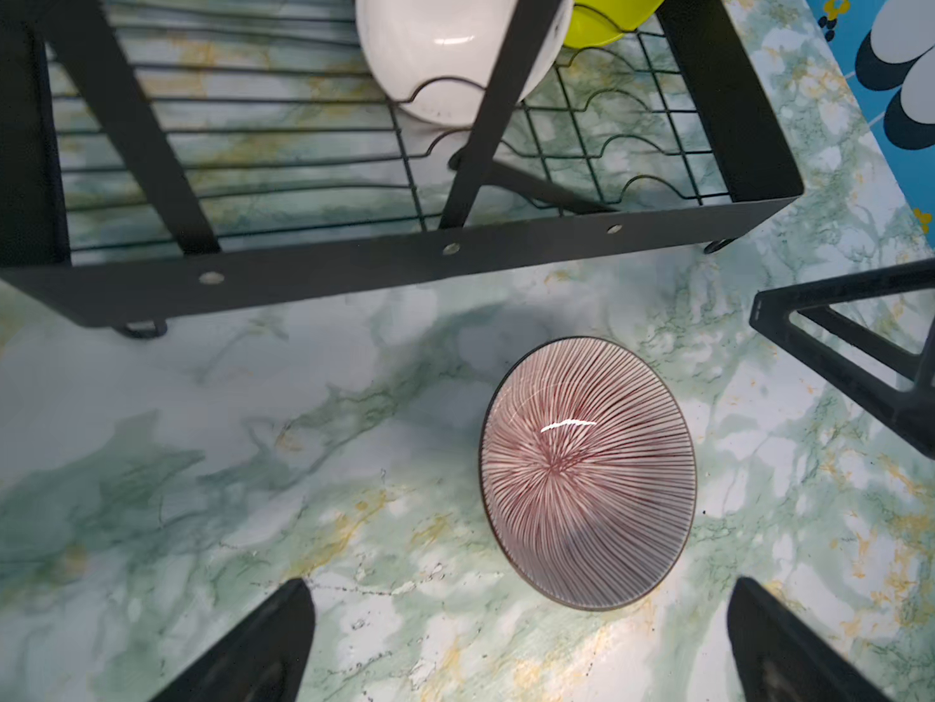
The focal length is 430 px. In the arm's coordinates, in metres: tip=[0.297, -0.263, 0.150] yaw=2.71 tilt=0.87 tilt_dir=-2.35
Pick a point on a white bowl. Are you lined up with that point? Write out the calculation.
White bowl: pixel (422, 38)
Where the gripper would land, going straight down: (409, 555)
Error right in the picture ≈ -0.021 m, after correcting for the viewing angle (in raw pixels, the point is right of the landing spot)
Error up in the picture ≈ 0.275 m
Picture right, in the arm's axes = (cos(yaw), sin(yaw)) = (cos(2.71), sin(2.71)) = (-0.908, 0.418)
Picture up, in the arm's axes = (-sin(yaw), cos(yaw)) = (-0.418, -0.908)
Move = error right × picture right + error up × picture up = -0.021 × (-0.908, 0.418) + 0.275 × (-0.418, -0.908) = (-0.096, -0.258) m
New position = tip + move = (0.297, -0.263) + (-0.096, -0.258) = (0.201, -0.521) m
Distance to move = √((-0.096)² + (-0.258)²) = 0.275 m
Lined up (within 0.02 m)? 0.275 ≥ 0.02, so no
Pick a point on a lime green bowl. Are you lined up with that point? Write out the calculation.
Lime green bowl: pixel (591, 33)
Where the gripper would land, going straight down: (409, 555)
Error right in the picture ≈ 0.109 m
Error up in the picture ≈ 0.358 m
Picture right, in the arm's axes = (cos(yaw), sin(yaw)) = (cos(2.71), sin(2.71)) = (-0.908, 0.418)
Picture up, in the arm's axes = (-sin(yaw), cos(yaw)) = (-0.418, -0.908)
Move = error right × picture right + error up × picture up = 0.109 × (-0.908, 0.418) + 0.358 × (-0.418, -0.908) = (-0.249, -0.280) m
New position = tip + move = (0.297, -0.263) + (-0.249, -0.280) = (0.048, -0.543) m
Distance to move = √((-0.249)² + (-0.280)²) = 0.375 m
Lined up (within 0.02 m)? 0.375 ≥ 0.02, so no
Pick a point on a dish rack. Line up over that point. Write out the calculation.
Dish rack: pixel (257, 141)
Where the gripper would land, going straight down: (409, 555)
Error right in the picture ≈ -0.102 m
Error up in the picture ≈ 0.205 m
Picture right, in the arm's axes = (cos(yaw), sin(yaw)) = (cos(2.71), sin(2.71)) = (-0.908, 0.418)
Picture up, in the arm's axes = (-sin(yaw), cos(yaw)) = (-0.418, -0.908)
Move = error right × picture right + error up × picture up = -0.102 × (-0.908, 0.418) + 0.205 × (-0.418, -0.908) = (0.007, -0.229) m
New position = tip + move = (0.297, -0.263) + (0.007, -0.229) = (0.304, -0.492) m
Distance to move = √(0.007² + (-0.229)²) = 0.229 m
Lined up before the move (within 0.02 m)? 0.229 ≥ 0.02, so no
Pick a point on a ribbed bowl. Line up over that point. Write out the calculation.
Ribbed bowl: pixel (587, 456)
Where the gripper would land, going straight down: (409, 555)
Error right in the picture ≈ 0.097 m
Error up in the picture ≈ 0.049 m
Picture right, in the arm's axes = (cos(yaw), sin(yaw)) = (cos(2.71), sin(2.71)) = (-0.908, 0.418)
Picture up, in the arm's axes = (-sin(yaw), cos(yaw)) = (-0.418, -0.908)
Move = error right × picture right + error up × picture up = 0.097 × (-0.908, 0.418) + 0.049 × (-0.418, -0.908) = (-0.109, -0.004) m
New position = tip + move = (0.297, -0.263) + (-0.109, -0.004) = (0.188, -0.267) m
Distance to move = √((-0.109)² + (-0.004)²) = 0.109 m
Lined up before the move (within 0.02 m)? 0.109 ≥ 0.02, so no
